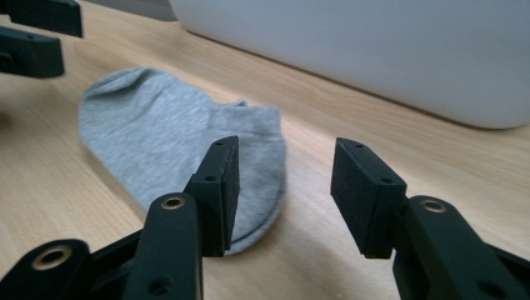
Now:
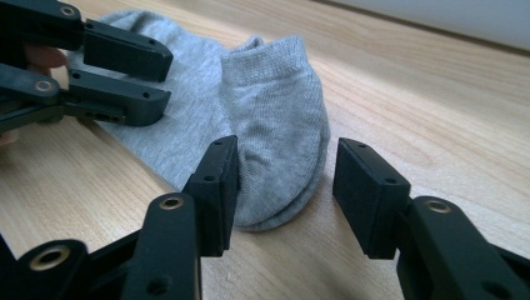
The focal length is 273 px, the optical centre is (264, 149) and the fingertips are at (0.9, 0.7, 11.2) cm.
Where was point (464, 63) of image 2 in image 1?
[401, 125]
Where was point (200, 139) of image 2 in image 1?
[179, 173]
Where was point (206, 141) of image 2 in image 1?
[186, 175]
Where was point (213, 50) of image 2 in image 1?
[202, 101]
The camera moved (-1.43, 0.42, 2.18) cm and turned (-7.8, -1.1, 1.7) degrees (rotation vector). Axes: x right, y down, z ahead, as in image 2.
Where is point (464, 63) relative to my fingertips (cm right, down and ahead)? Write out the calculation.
Match in image 1: (401, 125)
Lens distortion: small
With the camera's turn undone = (401, 125) rotated by (7.8, 1.1, -1.7) degrees = (409, 82)
Disparity in x = 409 − 464 = -55 px
Pixels from centre = 409 − 264 = 145 px
Depth = (focal length × move right − pixels from centre × move ahead) ÷ disparity = (273 × (-1.43) − 145 × 2.18) ÷ (-55) = (-390.39 − 316.1) ÷ (-55) = -706.49 ÷ (-55) = 12.8 cm
Right of the camera = (x − centre x) × depth ÷ focal length = (464 − 264) × 12.8 ÷ 273 = 9.4 cm
Down from the camera = (y − centre y) × depth ÷ focal length = (63 − 149) × 12.8 ÷ 273 = -4.0 cm
From the fingertips = (right, down, depth) − fingertips = (9.4, -4.0, 12.8) − (0.9, 0.7, 11.2) = (8.5, -4.7, 1.6) cm
Between the fingers? no
